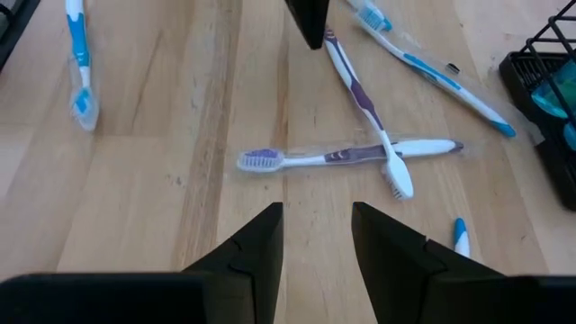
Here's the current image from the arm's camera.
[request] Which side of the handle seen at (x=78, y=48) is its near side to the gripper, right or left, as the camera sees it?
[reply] Right.
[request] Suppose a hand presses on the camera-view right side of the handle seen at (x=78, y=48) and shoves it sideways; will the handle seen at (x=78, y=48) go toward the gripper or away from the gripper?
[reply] Away from the gripper.
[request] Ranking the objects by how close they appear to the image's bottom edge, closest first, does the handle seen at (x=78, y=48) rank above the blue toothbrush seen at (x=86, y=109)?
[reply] No.
